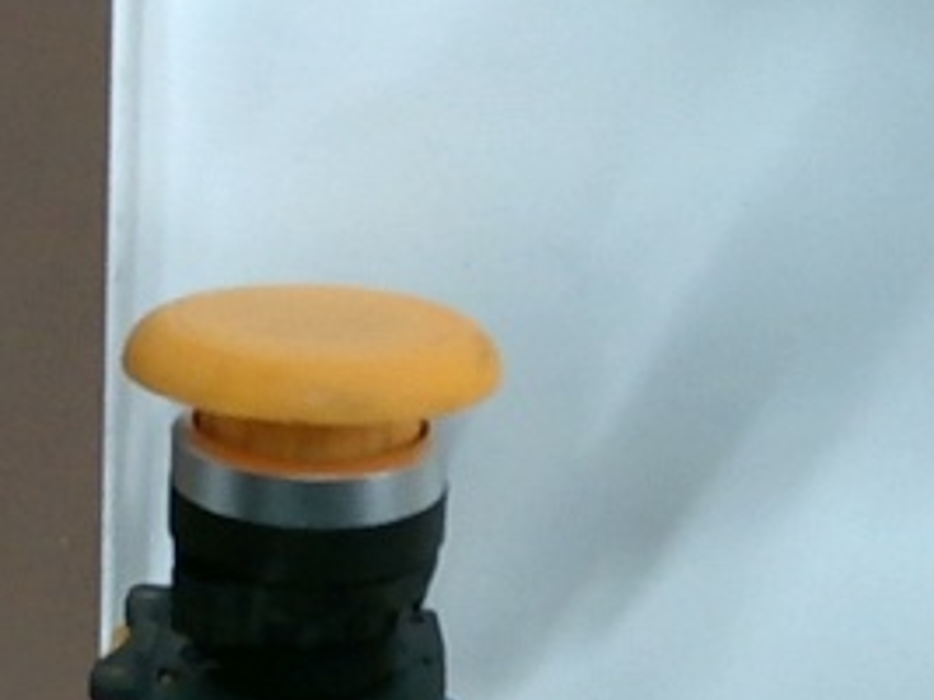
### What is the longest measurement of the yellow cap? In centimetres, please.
Best guess, 4.1 cm.

